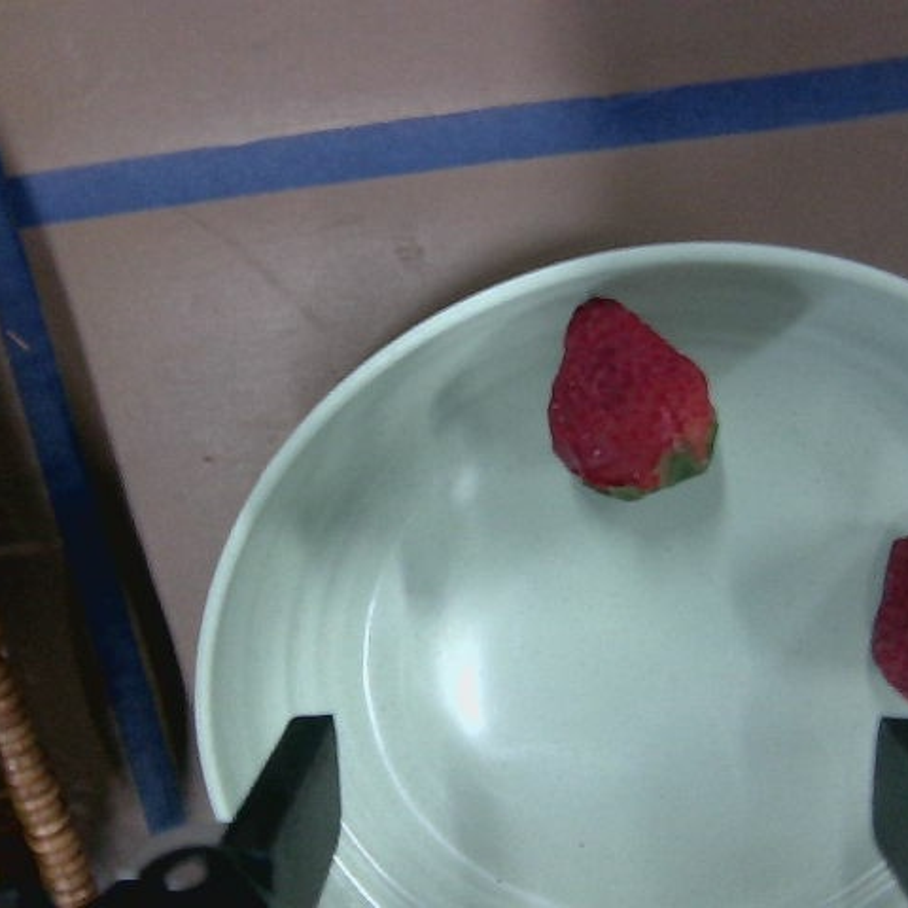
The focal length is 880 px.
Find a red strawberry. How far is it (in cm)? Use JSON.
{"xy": [632, 411], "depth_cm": 15.4}
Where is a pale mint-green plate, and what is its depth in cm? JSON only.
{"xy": [604, 700], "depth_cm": 20.3}
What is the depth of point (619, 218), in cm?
17.6
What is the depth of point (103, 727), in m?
0.21
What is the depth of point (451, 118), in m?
0.17
